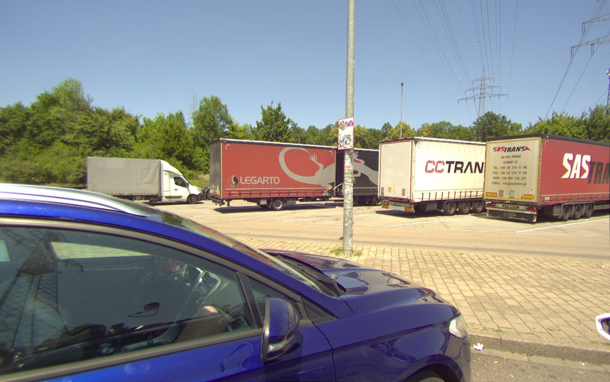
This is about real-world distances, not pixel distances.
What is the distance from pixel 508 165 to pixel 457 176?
281 cm

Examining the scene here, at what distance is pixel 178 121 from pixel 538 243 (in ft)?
142

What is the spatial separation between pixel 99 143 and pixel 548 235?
41.7m

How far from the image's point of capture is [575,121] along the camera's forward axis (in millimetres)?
36850

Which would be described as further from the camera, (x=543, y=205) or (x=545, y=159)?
(x=543, y=205)

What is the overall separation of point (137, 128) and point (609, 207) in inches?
1968

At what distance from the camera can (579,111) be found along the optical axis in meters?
35.9

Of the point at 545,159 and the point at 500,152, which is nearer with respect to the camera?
the point at 545,159

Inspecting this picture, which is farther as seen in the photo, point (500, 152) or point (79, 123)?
point (79, 123)

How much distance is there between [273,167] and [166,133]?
23.7 metres

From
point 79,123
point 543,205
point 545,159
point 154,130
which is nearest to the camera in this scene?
point 545,159

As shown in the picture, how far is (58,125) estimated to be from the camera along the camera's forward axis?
139 feet

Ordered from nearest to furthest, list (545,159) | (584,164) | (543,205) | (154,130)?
(545,159), (543,205), (584,164), (154,130)

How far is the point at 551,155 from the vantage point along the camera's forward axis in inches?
584

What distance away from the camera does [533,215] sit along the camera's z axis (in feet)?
55.9

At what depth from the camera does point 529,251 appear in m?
7.58

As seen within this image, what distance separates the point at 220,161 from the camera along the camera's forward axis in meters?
17.3

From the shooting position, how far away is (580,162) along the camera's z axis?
16.5 metres

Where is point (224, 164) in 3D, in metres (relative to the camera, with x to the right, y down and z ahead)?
(-4.62, -1.55, 17.40)

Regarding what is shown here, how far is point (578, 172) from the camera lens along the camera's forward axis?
53.9 feet

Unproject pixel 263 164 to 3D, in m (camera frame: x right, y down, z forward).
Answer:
(-2.58, -1.65, 18.58)

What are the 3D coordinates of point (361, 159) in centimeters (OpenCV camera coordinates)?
(387, -230, 2231)

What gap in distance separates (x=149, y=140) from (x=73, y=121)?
988cm
